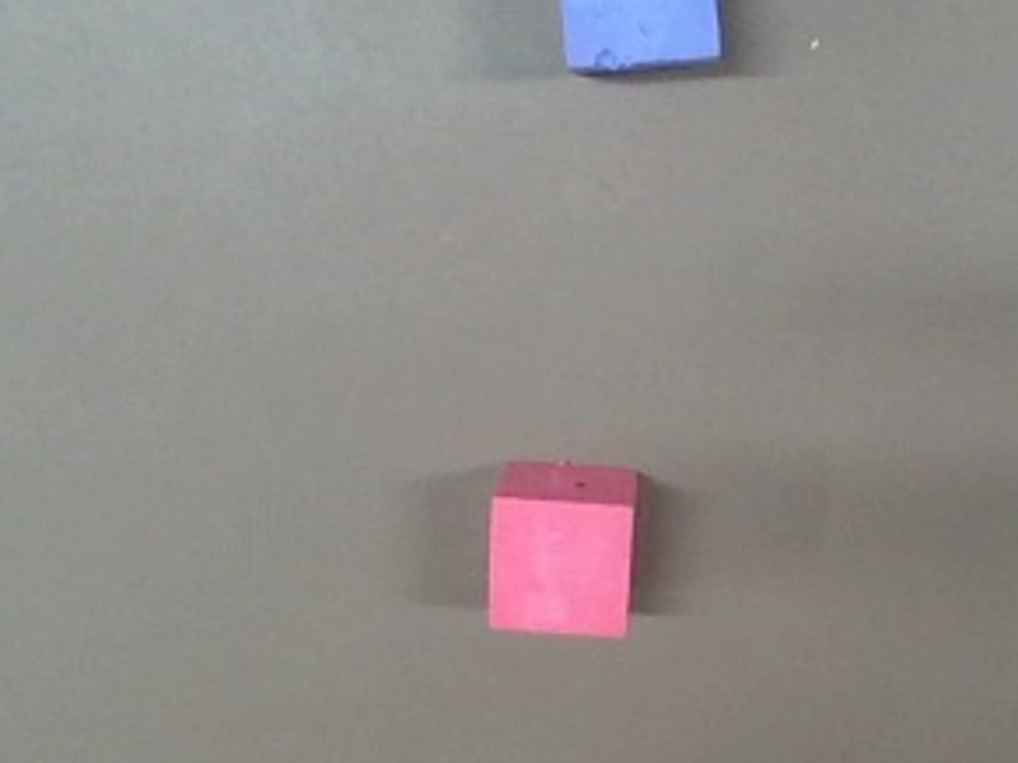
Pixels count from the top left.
Q: would the pinkish-red block be more than 10 centimetres across
A: No.
Q: From where this photo was taken, how far away is the pinkish-red block? Measure in centimetres.
A: 57.4 centimetres.
